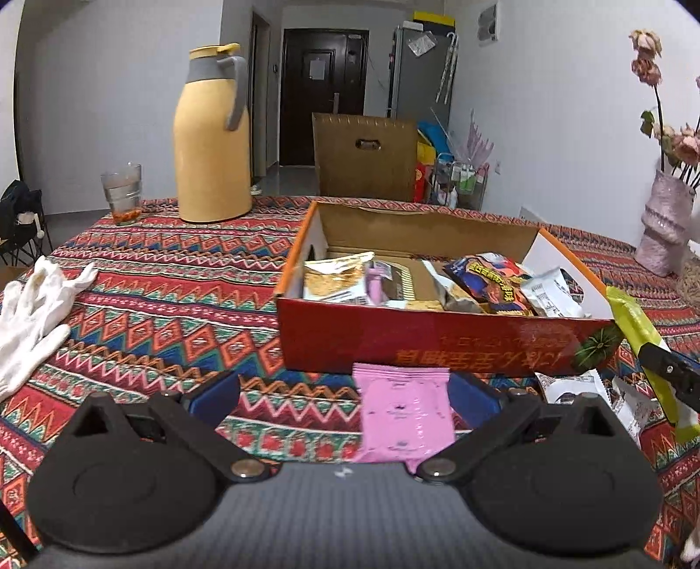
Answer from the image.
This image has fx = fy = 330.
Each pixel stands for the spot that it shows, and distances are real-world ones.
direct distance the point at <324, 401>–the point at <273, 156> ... 465 cm
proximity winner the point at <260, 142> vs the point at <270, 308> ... the point at <270, 308>
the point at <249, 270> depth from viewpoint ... 39 cm
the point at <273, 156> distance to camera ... 429 cm
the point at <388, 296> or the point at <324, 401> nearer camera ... the point at <324, 401>
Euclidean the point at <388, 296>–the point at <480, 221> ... 19 cm
